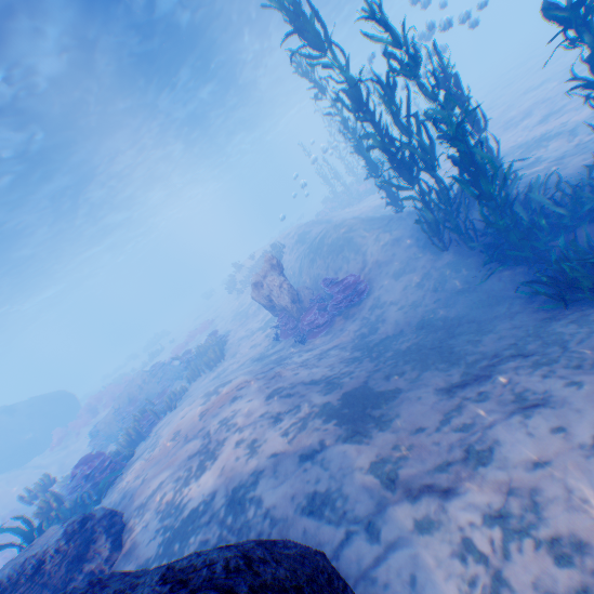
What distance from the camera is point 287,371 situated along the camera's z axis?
27.7 ft

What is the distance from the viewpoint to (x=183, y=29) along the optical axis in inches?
631

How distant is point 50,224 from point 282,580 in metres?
28.9

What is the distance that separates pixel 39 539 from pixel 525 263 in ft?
34.2

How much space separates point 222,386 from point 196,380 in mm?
8592

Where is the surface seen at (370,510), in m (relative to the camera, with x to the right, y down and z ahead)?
(0.82, 2.38, 3.80)

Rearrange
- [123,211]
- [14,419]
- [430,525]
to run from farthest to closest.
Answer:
1. [123,211]
2. [14,419]
3. [430,525]

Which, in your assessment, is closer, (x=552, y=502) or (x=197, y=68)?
(x=552, y=502)

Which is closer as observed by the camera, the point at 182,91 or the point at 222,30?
the point at 222,30

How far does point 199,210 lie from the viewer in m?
76.3

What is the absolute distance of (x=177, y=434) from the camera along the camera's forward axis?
815 cm

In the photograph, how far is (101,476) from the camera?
9.98 m

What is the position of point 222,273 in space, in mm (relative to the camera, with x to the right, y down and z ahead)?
(-14468, -4483, 66842)

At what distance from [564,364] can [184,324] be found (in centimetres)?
3757

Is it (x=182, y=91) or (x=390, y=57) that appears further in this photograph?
(x=182, y=91)

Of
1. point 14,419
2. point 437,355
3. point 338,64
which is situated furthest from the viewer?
point 14,419

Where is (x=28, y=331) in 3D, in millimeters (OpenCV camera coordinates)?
(-43207, 5653, 55175)

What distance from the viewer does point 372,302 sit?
10.5m

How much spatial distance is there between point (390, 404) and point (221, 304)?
1123 inches

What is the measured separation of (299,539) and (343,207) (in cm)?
2752

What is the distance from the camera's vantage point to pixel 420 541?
3.31 m

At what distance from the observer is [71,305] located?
2519 inches

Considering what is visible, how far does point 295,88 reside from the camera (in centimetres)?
4146
